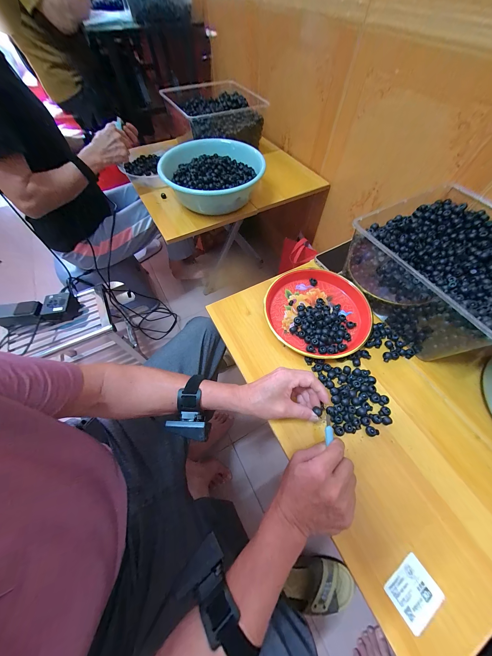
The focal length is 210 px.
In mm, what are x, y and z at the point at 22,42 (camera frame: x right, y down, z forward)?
(-610, -778, 577)

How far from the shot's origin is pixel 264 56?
599mm

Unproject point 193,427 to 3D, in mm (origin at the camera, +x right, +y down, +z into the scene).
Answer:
(-83, 157, 335)

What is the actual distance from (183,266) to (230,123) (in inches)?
21.63

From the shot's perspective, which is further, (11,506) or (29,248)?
(29,248)

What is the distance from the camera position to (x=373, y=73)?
42.6 centimetres

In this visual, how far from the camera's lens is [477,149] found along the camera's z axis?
1.247ft

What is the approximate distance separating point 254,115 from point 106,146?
434mm

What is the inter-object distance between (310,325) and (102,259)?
0.67m

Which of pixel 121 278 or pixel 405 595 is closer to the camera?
pixel 405 595

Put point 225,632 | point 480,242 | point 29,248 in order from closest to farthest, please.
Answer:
point 225,632 → point 480,242 → point 29,248

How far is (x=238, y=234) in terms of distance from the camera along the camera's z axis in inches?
36.52

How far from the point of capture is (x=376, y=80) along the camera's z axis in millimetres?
431

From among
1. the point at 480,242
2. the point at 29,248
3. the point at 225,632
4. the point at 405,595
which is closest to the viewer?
the point at 225,632

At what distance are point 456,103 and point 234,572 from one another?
2.623 feet

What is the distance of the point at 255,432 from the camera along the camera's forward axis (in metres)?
0.77

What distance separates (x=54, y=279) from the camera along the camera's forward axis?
52.75 inches

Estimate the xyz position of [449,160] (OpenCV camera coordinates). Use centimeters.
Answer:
(40.4, -33.3, 42.0)

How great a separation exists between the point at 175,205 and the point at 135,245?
0.21 metres

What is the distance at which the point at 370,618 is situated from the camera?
1.832ft

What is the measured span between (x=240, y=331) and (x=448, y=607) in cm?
45.6

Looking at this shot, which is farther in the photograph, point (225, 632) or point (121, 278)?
point (121, 278)

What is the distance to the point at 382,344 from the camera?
418 mm
